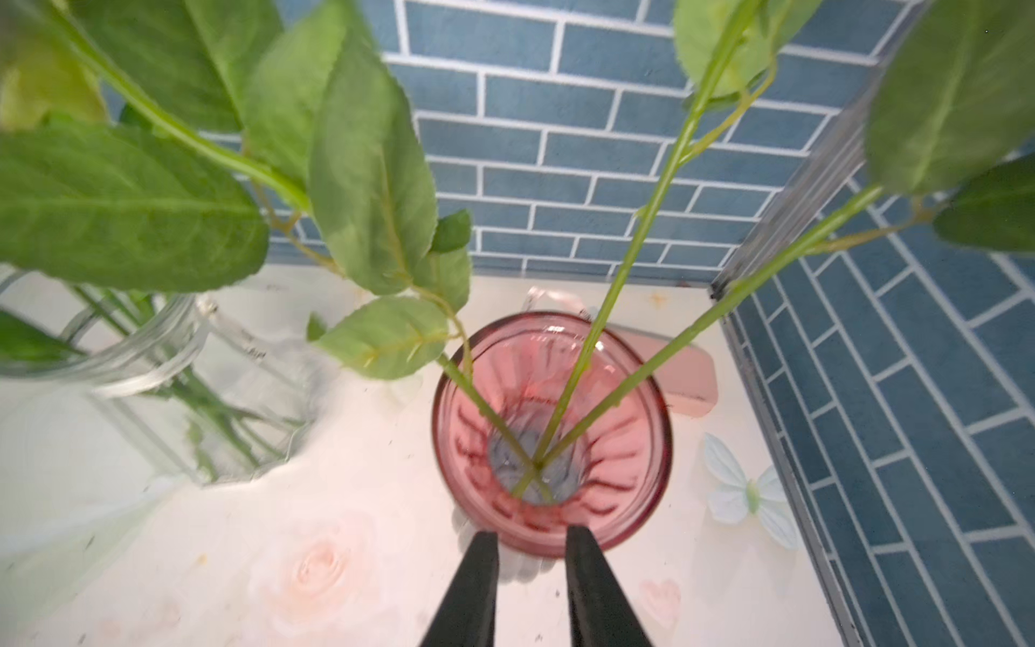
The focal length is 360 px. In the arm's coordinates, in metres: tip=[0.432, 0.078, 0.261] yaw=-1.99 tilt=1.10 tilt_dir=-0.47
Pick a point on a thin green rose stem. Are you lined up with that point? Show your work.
Thin green rose stem: pixel (702, 95)
Spot straight below the gripper: (487, 597)
Error right in the image ≈ 0.054 m
Error up in the image ≈ 0.123 m
Image right, in the arm's axes = (cos(yaw), sin(yaw)) = (cos(-1.99), sin(-1.99)) = (-0.407, -0.913)
Image up, in the arm's axes = (-sin(yaw), cos(yaw)) = (0.913, -0.407)
Move = error right × image right + error up × image up = 0.054 × (-0.407, -0.913) + 0.123 × (0.913, -0.407) = (0.090, -0.099) m
Goal = tip + move = (0.432, 0.078) + (0.090, -0.099) = (0.522, -0.021) m
Length of the move = √(0.090² + (-0.099)²) = 0.134 m
Lined up (within 0.02 m)? 0.134 ≥ 0.02, so no
